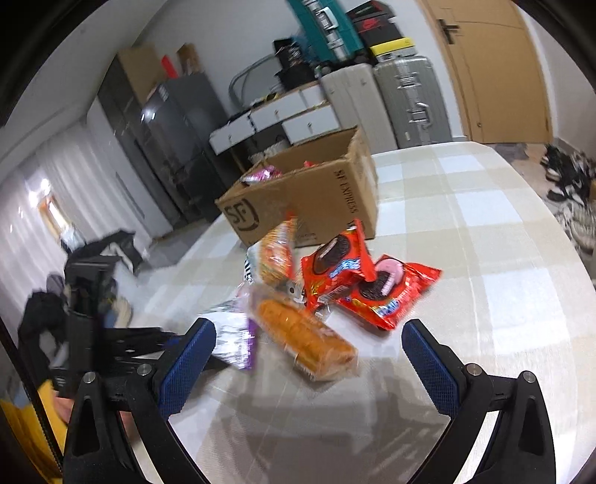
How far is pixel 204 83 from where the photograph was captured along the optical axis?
5.417 feet

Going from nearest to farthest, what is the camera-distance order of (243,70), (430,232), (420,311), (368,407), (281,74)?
(368,407) < (420,311) < (430,232) < (281,74) < (243,70)

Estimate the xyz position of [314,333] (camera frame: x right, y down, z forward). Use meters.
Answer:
(0.005, 0.057, 0.167)

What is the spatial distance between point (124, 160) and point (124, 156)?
7.3cm

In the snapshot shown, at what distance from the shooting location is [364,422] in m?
0.14

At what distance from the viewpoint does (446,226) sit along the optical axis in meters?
0.26

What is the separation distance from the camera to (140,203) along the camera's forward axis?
274.1cm

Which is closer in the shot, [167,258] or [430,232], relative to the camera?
[430,232]

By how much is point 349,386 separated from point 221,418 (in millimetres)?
144

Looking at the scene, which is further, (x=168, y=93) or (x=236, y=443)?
(x=168, y=93)

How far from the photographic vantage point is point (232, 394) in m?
0.21

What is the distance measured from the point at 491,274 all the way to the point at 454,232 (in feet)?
0.27

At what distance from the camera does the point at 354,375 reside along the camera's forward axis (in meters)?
0.18

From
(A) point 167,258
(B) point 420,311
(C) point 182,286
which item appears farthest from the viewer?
(A) point 167,258

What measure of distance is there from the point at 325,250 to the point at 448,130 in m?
1.47

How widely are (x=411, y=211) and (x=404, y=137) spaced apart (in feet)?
4.16

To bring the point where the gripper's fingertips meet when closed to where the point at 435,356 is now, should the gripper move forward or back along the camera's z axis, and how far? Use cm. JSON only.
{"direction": "back", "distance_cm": 5.4}

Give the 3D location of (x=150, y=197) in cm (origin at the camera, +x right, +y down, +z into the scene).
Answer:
(-224.9, -87.4, 259.7)

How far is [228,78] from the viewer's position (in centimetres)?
164.6

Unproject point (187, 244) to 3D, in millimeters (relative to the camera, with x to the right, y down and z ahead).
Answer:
(-1391, -169, 2374)

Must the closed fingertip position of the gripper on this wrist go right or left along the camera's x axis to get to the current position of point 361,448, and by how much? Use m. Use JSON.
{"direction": "right", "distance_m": 0.040}

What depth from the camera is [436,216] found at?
28.2 cm

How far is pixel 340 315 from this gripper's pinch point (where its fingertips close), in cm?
11.2

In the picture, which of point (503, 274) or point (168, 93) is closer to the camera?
point (503, 274)

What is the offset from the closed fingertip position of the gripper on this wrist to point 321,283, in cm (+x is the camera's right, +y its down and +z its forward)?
(1.1, -1.2, 9.7)

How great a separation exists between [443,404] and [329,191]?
0.24 metres

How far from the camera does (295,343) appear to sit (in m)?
0.17
